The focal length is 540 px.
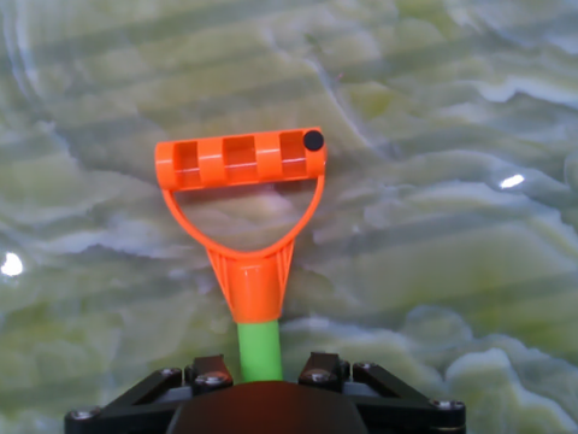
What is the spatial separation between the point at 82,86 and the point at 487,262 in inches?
8.31

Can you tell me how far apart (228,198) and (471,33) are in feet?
0.451

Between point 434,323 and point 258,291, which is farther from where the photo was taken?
point 434,323

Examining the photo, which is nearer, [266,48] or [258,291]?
[258,291]

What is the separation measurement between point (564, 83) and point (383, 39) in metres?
0.087

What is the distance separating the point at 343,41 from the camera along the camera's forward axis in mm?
255

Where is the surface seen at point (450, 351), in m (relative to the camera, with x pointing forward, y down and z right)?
(0.271, 0.066, 0.080)

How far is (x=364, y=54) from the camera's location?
0.840ft

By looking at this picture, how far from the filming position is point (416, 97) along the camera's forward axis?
258 millimetres

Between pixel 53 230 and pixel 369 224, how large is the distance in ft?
0.503

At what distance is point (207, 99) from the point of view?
0.257 meters

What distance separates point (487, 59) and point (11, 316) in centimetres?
26.0

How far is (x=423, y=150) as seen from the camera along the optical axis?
0.261 m

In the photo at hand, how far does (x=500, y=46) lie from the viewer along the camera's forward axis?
25.6 centimetres

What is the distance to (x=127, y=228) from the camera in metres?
0.263

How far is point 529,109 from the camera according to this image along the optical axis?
10.21 inches

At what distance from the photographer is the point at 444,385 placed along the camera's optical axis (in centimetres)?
27.3

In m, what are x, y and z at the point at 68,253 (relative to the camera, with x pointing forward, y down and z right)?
(0.264, 0.018, -0.108)

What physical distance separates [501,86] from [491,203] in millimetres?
55

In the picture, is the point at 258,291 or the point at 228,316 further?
the point at 228,316

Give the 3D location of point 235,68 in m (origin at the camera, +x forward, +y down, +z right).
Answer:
(0.256, -0.070, -0.025)
